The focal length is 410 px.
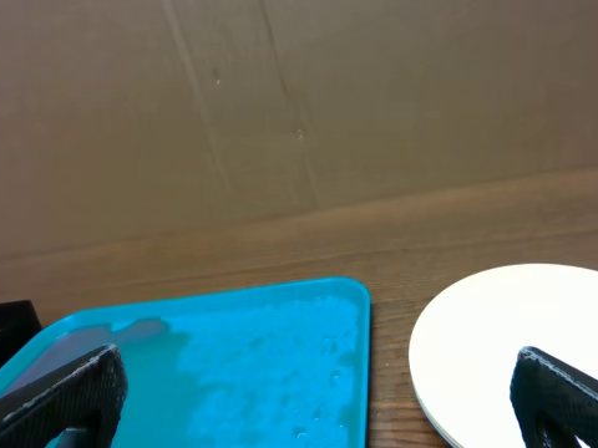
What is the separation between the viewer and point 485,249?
43.0 centimetres

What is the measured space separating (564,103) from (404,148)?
0.213 m

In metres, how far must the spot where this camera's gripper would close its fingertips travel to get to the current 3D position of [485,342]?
0.258

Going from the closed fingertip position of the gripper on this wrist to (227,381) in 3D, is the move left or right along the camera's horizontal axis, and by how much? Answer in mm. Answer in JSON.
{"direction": "left", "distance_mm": 67}

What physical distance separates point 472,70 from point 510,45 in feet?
0.167

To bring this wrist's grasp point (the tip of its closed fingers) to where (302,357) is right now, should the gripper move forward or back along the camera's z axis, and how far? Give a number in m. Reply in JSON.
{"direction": "forward", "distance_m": 0.265}

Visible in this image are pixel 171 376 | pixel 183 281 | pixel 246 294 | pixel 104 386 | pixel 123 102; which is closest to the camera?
pixel 104 386

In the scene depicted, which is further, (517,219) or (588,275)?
(517,219)

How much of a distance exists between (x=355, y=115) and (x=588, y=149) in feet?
1.048

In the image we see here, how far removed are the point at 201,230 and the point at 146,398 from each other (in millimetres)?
380

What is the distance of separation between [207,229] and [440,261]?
42.4 cm

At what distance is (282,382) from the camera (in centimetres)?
33.9

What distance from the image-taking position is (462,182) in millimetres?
585

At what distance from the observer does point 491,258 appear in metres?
0.413

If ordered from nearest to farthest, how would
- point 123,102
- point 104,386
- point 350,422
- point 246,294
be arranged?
point 104,386 < point 350,422 < point 246,294 < point 123,102

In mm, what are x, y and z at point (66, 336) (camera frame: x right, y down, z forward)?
(-288, 140, 512)

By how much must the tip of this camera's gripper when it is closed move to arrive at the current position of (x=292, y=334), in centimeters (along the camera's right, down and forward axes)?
(-1.0, 7.2, 29.8)

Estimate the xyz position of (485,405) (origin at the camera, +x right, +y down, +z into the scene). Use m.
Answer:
(0.124, 0.120, 0.262)

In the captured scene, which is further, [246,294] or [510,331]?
[246,294]

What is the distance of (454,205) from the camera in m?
0.539

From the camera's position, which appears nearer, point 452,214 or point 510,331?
point 510,331

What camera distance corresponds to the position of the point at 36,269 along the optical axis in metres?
0.774

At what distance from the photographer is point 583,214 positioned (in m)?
0.434

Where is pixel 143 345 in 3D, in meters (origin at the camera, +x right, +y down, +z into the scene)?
(-0.168, 0.132, 0.447)

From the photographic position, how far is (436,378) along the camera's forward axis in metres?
0.282

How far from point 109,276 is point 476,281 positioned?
1.802 ft

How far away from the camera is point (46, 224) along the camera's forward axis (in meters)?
0.814
